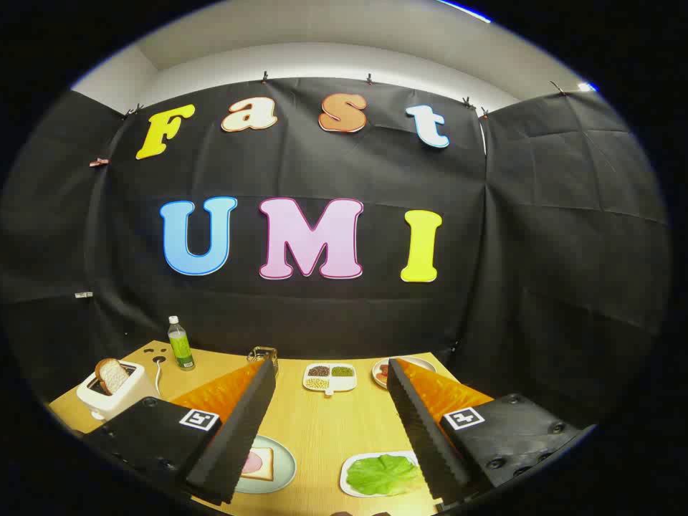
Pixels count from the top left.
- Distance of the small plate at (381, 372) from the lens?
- 62.1 cm
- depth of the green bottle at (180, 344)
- 55.0 cm
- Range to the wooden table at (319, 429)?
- 38.6 cm
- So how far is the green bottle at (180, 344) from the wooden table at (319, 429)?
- 49.9 cm
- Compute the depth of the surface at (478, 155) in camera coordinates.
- 90.5 cm
